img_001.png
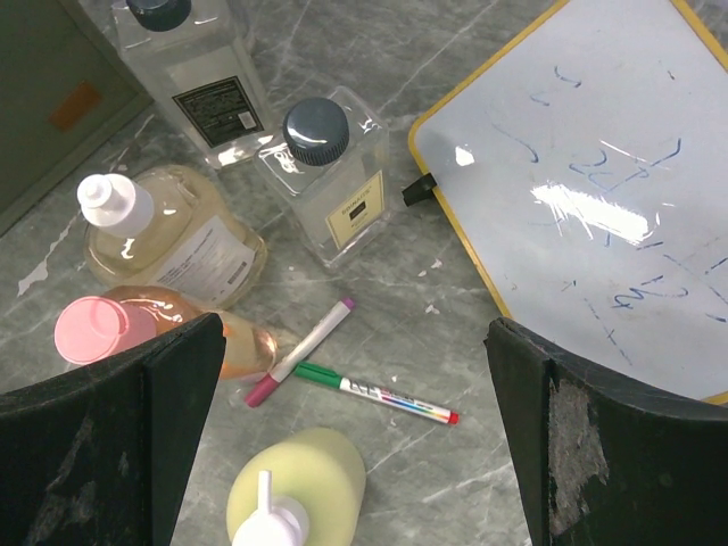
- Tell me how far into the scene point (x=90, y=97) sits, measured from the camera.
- approx. 41.8 centimeters
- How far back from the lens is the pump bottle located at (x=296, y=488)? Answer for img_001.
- approx. 24.8 centimeters
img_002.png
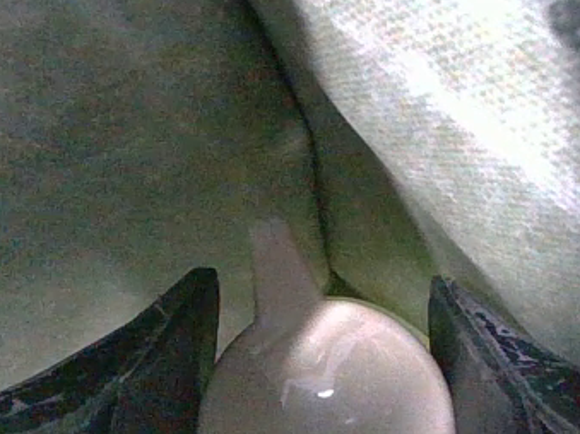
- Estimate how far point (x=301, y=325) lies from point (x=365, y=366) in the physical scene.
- approx. 1.3 centimeters
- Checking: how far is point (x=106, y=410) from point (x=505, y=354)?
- approx. 5.8 centimeters
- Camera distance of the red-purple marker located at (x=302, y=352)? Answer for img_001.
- approx. 38.0 centimeters
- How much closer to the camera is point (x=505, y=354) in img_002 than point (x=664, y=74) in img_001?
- 19.7 centimeters
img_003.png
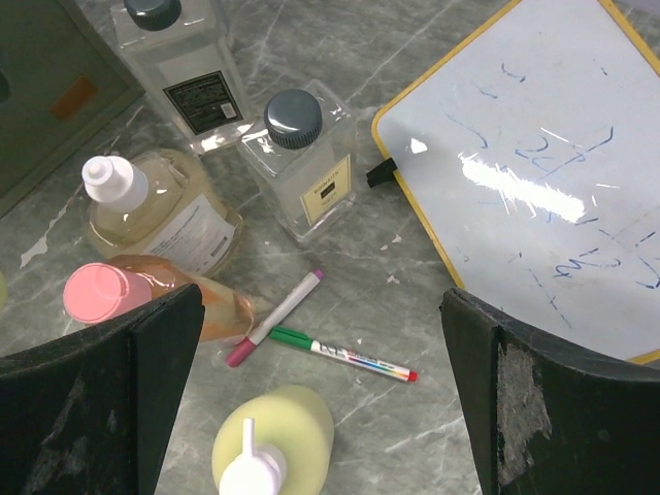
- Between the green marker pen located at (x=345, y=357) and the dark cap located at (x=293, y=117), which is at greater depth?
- the green marker pen
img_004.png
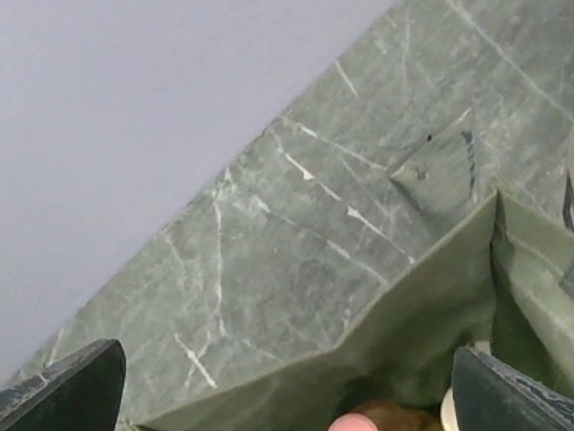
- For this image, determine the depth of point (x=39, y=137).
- approx. 54.4 centimeters
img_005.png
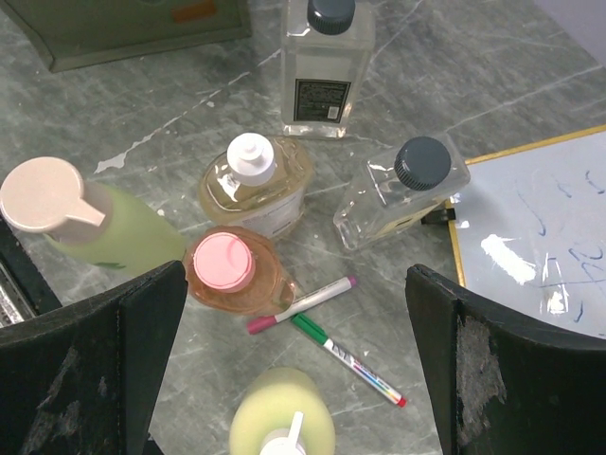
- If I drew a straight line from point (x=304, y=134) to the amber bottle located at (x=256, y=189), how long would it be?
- approx. 19.3 centimeters
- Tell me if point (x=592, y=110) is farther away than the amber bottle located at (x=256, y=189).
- yes
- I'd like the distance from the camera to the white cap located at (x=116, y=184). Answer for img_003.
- approx. 23.3 centimeters
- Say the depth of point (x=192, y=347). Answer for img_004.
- approx. 61.4 centimeters
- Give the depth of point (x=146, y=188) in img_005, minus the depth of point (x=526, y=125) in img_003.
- 7.8 centimeters
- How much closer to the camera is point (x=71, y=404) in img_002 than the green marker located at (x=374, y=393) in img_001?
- 28.7 centimeters
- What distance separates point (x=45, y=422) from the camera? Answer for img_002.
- approx. 7.5 centimeters
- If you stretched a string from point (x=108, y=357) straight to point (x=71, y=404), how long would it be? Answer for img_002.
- approx. 1.5 centimeters
